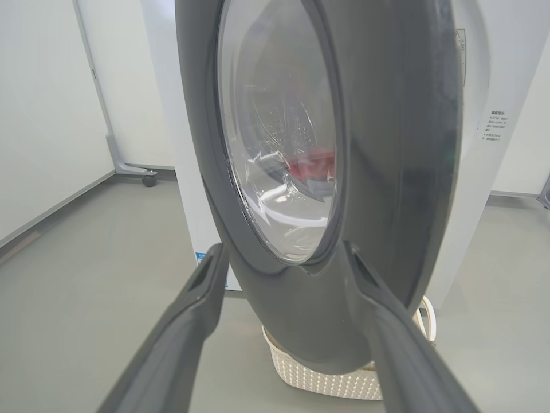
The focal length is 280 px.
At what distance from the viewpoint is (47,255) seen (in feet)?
2.825

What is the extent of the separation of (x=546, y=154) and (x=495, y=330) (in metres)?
0.785

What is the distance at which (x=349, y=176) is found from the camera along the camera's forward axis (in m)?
0.138

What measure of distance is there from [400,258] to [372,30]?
94mm

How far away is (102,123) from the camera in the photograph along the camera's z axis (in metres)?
1.181

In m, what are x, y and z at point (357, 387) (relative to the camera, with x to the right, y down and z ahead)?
(0.135, 0.296, 0.434)

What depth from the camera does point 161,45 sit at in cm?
45.4

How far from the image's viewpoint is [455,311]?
666 mm

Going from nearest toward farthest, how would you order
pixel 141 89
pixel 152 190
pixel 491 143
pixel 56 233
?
1. pixel 491 143
2. pixel 56 233
3. pixel 141 89
4. pixel 152 190

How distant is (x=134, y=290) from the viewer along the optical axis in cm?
73.5

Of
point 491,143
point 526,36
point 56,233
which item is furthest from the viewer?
point 56,233

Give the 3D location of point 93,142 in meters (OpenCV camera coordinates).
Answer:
(-0.729, -0.256, 1.137)

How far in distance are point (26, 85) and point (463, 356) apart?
1.365m

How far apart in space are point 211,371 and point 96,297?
1.265ft

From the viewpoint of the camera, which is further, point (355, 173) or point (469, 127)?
point (469, 127)

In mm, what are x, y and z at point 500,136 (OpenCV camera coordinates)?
(358, -112, 434)

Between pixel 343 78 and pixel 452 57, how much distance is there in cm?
4.4

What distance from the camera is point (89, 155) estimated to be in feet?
3.687

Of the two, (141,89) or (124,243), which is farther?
(141,89)

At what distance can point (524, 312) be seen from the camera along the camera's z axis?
65.8cm

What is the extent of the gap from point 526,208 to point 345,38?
1440 mm

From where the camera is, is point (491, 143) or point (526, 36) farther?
point (491, 143)

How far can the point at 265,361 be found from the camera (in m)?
0.561
